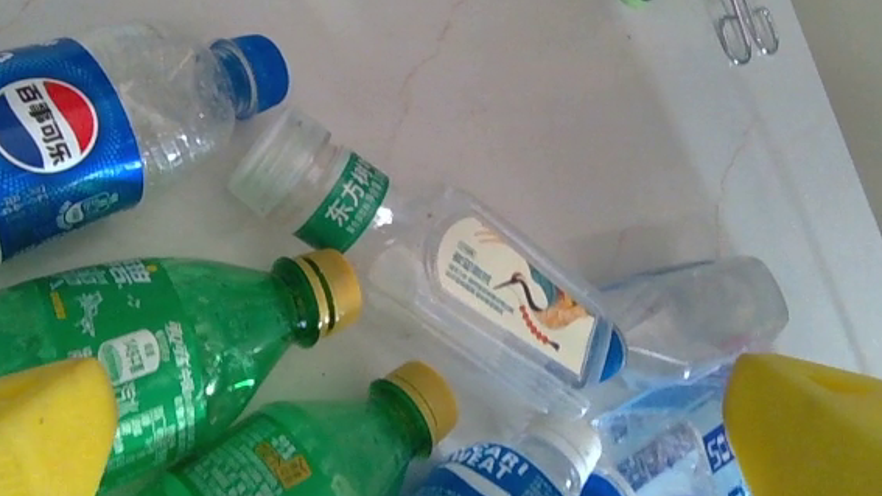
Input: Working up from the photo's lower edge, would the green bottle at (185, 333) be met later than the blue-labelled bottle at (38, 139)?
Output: no
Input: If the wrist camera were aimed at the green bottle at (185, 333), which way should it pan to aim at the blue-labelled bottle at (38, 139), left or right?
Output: left
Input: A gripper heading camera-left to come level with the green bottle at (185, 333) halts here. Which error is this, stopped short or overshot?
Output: stopped short
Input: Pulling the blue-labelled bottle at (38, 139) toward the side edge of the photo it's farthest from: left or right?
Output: right
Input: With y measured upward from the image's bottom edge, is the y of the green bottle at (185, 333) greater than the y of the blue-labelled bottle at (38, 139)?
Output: no
